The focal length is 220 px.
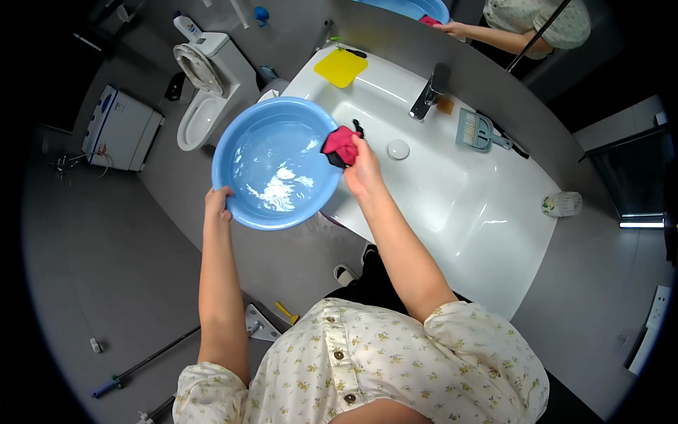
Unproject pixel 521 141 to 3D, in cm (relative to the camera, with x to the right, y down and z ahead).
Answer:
(53.9, -22.9, 49.8)

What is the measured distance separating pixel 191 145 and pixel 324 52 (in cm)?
107.8

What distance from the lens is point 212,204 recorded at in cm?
40.0

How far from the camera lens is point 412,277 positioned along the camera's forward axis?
1.085ft

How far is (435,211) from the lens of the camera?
0.656 meters

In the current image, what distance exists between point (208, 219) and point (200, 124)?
1160 millimetres

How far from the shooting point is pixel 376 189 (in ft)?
1.229

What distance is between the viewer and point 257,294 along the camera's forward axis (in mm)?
1458

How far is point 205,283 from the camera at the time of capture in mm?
320

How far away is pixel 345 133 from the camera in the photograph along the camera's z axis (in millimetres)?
403

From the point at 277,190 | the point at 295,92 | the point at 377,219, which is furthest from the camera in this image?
the point at 295,92

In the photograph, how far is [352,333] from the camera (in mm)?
253

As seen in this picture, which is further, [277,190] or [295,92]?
[295,92]

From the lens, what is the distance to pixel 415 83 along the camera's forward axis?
0.566 meters

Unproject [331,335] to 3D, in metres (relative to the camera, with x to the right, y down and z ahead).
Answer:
(-0.024, 0.155, 0.246)

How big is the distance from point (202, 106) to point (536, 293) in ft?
6.540

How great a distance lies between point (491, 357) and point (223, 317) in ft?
1.234

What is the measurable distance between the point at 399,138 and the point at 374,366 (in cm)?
65.8

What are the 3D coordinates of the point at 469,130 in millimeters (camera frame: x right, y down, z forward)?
(346, -242, 529)

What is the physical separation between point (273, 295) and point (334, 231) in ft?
2.204

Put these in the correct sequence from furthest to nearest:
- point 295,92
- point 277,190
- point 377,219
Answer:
1. point 295,92
2. point 277,190
3. point 377,219

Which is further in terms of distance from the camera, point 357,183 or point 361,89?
point 361,89
